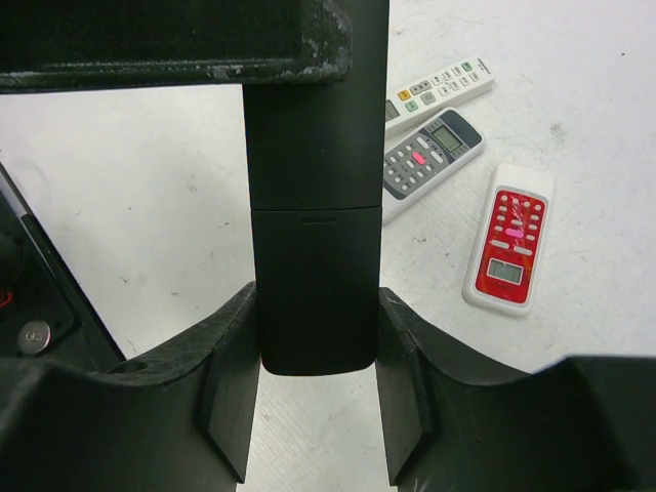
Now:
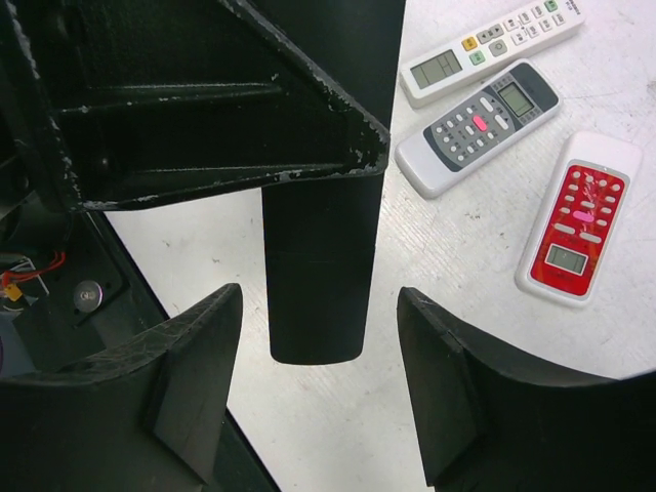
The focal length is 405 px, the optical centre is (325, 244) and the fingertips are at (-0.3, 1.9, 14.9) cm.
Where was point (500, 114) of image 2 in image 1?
[435, 150]
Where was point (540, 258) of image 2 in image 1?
[482, 271]
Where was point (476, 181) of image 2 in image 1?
[419, 209]
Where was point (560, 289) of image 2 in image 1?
[502, 298]
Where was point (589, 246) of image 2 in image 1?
[523, 258]
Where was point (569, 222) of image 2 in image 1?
[503, 239]
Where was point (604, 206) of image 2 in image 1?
[530, 223]
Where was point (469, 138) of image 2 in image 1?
[411, 171]
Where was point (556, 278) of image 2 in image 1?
[498, 288]
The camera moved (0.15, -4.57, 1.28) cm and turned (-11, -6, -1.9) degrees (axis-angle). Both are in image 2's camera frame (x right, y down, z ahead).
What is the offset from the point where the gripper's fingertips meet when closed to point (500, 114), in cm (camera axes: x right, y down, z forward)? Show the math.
Same point in image 1: (435, 150)
Lens distortion: small
With the camera's turn undone = (435, 150) rotated by (11, 6, 1.9) degrees = (496, 63)
Shift in y = 63 - 114 = -51 px
Pixels from centre = 63 - 244 = -181 px
Depth = (focal length * move down - pixels from centre * move ahead) / shift = (405 * (-4.57) - (-181) * 1.28) / (-51) = (-1850.85 - (-231.68)) / (-51) = -1619.17 / (-51) = 31.7 cm
Right of the camera: about 13.9 cm
Down from the camera: about -10.3 cm
Offset = (right, down, depth) - fingertips = (13.9, -10.3, 31.7) - (-0.3, 1.9, 14.9) = (14.2, -12.2, 16.8) cm
Is that point where the fingertips would close? no
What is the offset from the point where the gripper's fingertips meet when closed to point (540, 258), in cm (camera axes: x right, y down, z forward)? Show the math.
Same point in image 1: (482, 271)
Lens distortion: small
With the camera's turn undone = (482, 271) rotated by (11, 6, 1.9) degrees = (534, 199)
Shift in y = 199 - 258 = -59 px
Pixels from centre = 199 - 244 = -45 px
Depth = (focal length * move down - pixels from centre * move ahead) / shift = (405 * (-4.57) - (-45) * 1.28) / (-59) = (-1850.85 - (-57.6)) / (-59) = -1793.25 / (-59) = 30.4 cm
Right of the camera = (x - centre x) * depth / focal length = (540 - 325) * 30.4 / 405 = 16.1 cm
Down from the camera = (y - centre y) * depth / focal length = (258 - 244) * 30.4 / 405 = 1.1 cm
Offset = (right, down, depth) - fingertips = (16.1, 1.1, 30.4) - (-0.3, 1.9, 14.9) = (16.4, -0.8, 15.5) cm
Is that point where the fingertips would close? no
